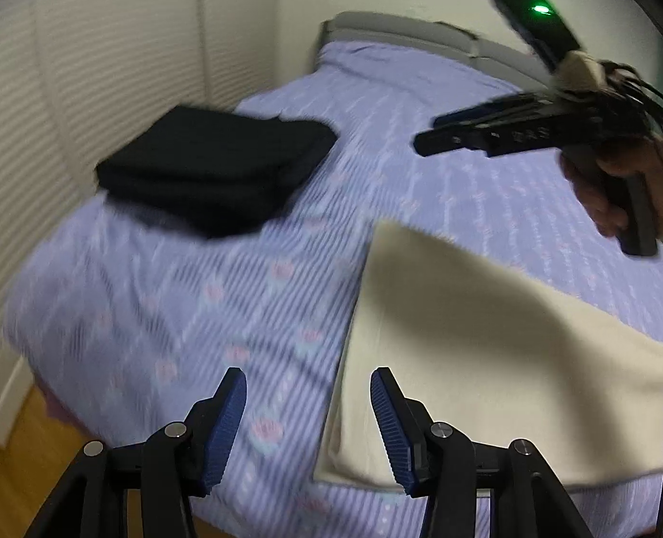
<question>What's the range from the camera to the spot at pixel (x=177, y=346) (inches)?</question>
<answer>8.8 inches.</answer>
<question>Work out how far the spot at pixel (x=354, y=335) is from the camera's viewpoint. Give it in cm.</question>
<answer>23.4 centimeters.</answer>
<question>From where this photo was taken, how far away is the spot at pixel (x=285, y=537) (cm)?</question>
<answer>14.3 centimeters.</answer>
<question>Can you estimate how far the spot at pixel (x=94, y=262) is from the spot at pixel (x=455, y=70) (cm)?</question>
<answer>171.0 centimeters.</answer>
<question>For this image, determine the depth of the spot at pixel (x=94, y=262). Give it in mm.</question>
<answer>263 millimeters.</answer>
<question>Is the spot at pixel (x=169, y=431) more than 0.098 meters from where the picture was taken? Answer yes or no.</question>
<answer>No.</answer>
